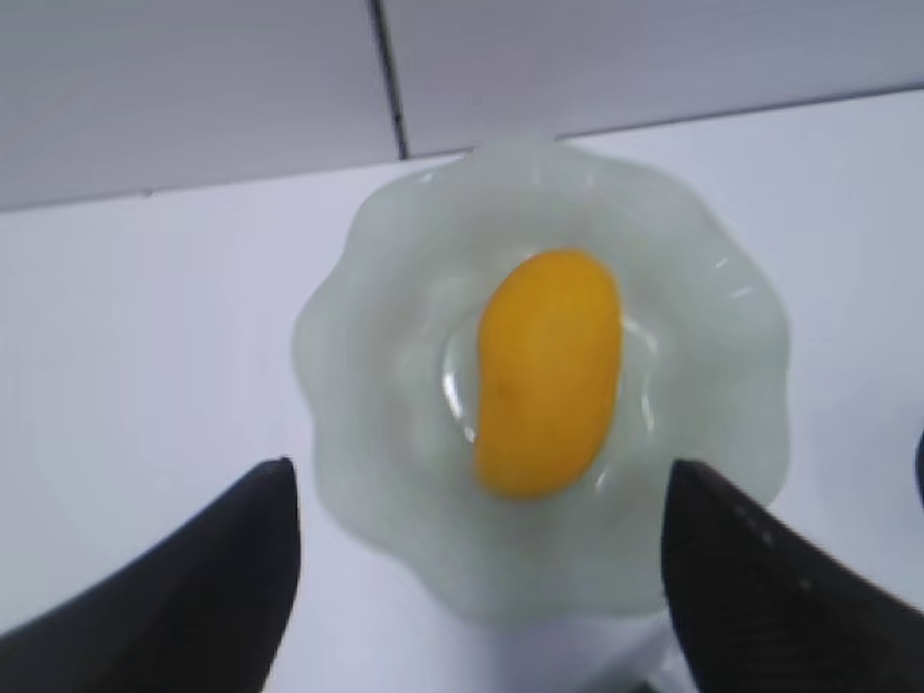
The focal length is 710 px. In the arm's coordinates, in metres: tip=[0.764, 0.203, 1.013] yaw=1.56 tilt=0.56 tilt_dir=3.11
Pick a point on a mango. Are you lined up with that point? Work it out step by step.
Mango: pixel (550, 373)
Going straight down, the gripper lands at: (461, 484)
Error right in the picture ≈ 0.037 m
Error up in the picture ≈ 0.048 m
Picture right, in the arm's axes = (cos(yaw), sin(yaw)) = (cos(1.56), sin(1.56)) = (0.011, 1.000)
Picture up, in the arm's axes = (-sin(yaw), cos(yaw)) = (-1.000, 0.011)
Move = error right × picture right + error up × picture up = 0.037 × (0.011, 1.000) + 0.048 × (-1.000, 0.011) = (-0.048, 0.038) m
Goal = tip + move = (0.764, 0.203) + (-0.048, 0.038) = (0.716, 0.241) m
Length of the move = √((-0.048)² + 0.038²) = 0.061 m
Lined up (within 0.02 m)? 0.061 ≥ 0.02, so no
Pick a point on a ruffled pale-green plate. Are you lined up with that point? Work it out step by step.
Ruffled pale-green plate: pixel (390, 290)
Going straight down, the gripper lands at: (461, 484)
Error right in the picture ≈ -0.035 m
Error up in the picture ≈ 0.089 m
Picture right, in the arm's axes = (cos(yaw), sin(yaw)) = (cos(1.56), sin(1.56)) = (0.011, 1.000)
Picture up, in the arm's axes = (-sin(yaw), cos(yaw)) = (-1.000, 0.011)
Move = error right × picture right + error up × picture up = -0.035 × (0.011, 1.000) + 0.089 × (-1.000, 0.011) = (-0.089, -0.034) m
Goal = tip + move = (0.764, 0.203) + (-0.089, -0.034) = (0.675, 0.169) m
Length of the move = √((-0.089)² + (-0.034)²) = 0.095 m
Lined up (within 0.02 m)? 0.095 ≥ 0.02, so no
